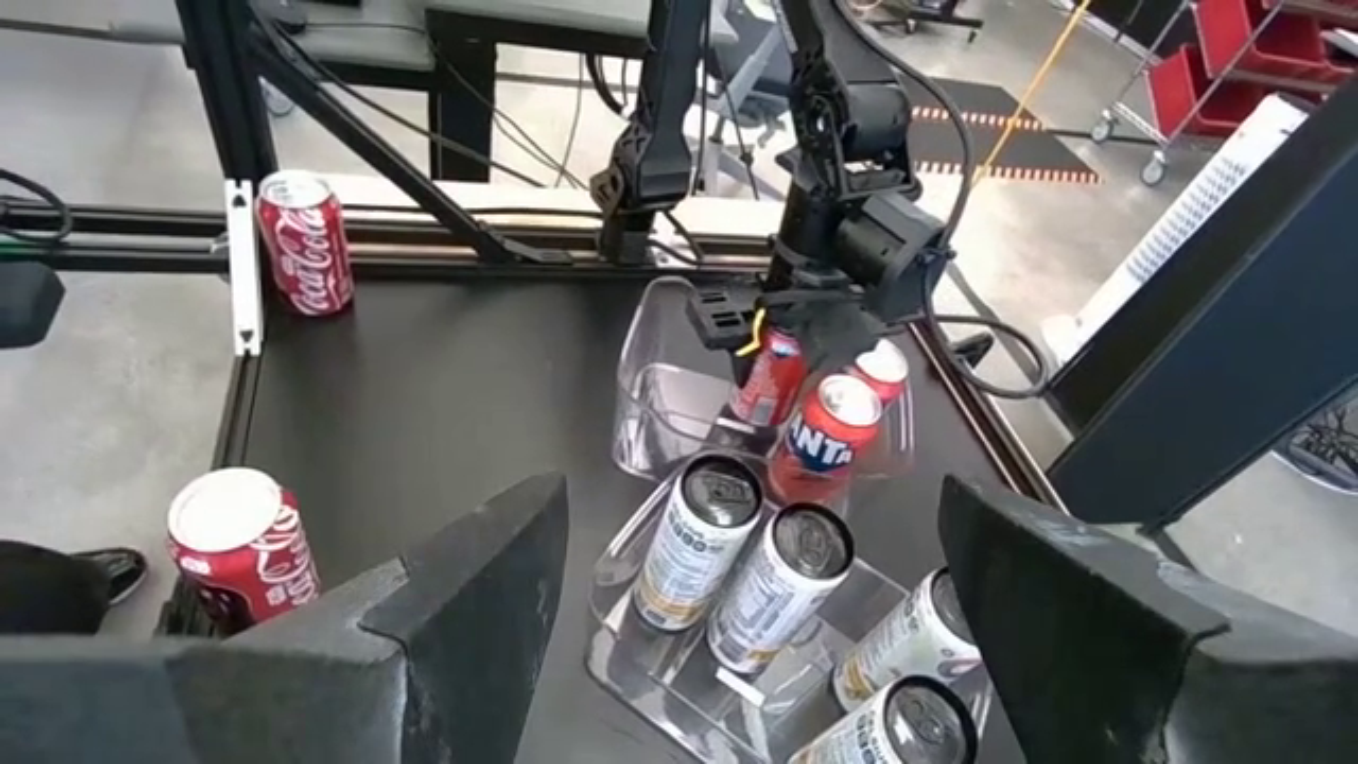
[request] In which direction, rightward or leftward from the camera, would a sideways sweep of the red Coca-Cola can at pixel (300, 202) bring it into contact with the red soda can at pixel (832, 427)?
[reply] rightward
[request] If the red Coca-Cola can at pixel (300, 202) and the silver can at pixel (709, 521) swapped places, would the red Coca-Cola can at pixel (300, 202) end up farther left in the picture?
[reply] no
